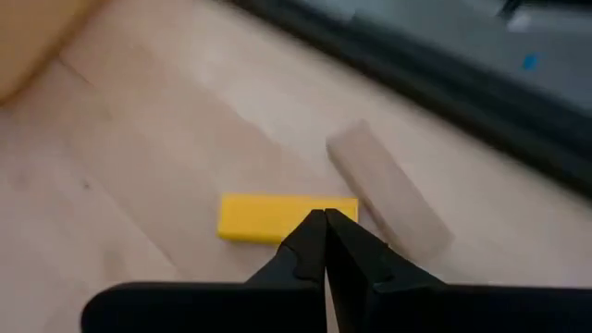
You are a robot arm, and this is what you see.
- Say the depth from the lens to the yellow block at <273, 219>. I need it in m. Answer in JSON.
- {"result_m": 0.159}
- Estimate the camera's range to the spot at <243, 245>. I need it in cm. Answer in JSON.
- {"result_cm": 17.1}
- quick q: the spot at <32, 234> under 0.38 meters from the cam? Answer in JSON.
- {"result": true}
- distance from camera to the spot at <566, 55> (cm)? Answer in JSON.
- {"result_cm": 16.4}
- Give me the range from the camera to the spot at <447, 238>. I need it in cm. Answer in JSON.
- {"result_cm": 14.2}
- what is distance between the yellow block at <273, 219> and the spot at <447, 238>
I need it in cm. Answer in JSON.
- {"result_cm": 8.6}
